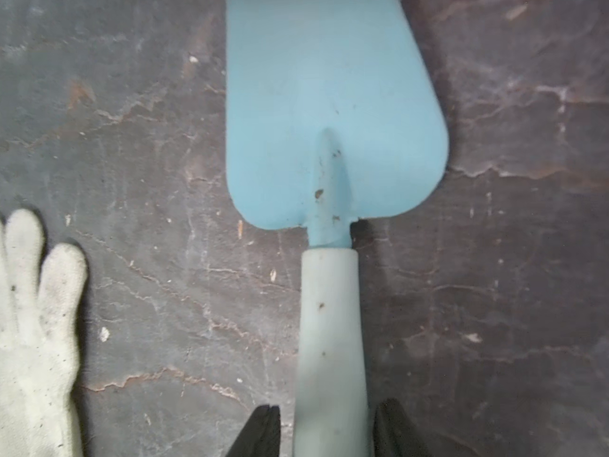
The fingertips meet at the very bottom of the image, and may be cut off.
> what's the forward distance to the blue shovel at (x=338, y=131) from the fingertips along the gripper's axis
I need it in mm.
30mm forward.
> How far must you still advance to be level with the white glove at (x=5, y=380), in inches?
Roughly 2.8in ahead of the tips.
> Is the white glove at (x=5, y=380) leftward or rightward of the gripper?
left
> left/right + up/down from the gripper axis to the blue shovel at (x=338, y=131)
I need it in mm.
It's 3mm right and 76mm up in the gripper's frame.
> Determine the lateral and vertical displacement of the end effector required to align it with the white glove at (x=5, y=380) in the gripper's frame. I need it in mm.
It's 193mm left and 62mm down.
